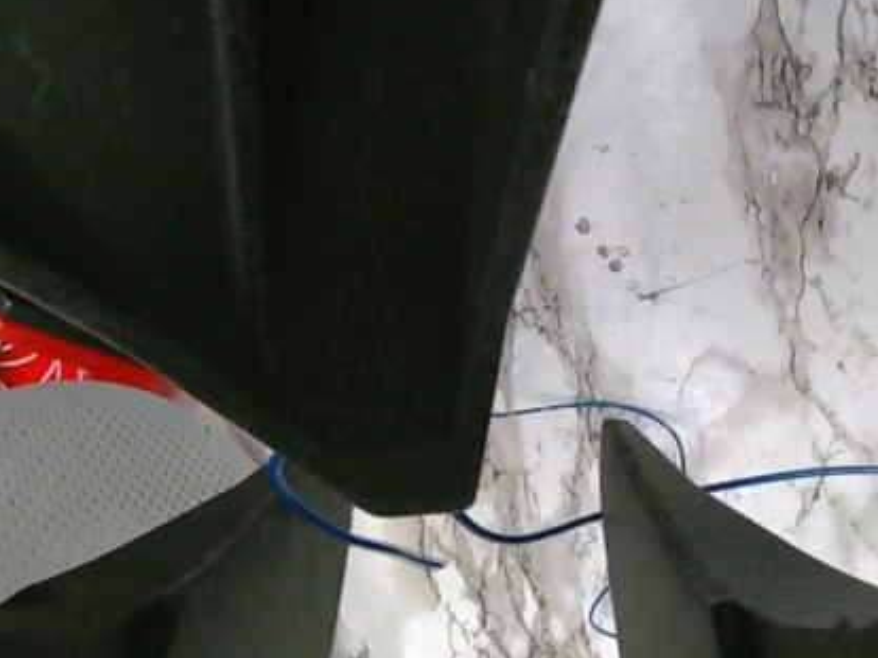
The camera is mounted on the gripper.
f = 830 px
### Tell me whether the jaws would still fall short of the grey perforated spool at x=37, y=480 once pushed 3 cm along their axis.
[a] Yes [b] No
[a]

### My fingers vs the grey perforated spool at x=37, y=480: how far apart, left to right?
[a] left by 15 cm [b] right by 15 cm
[a]

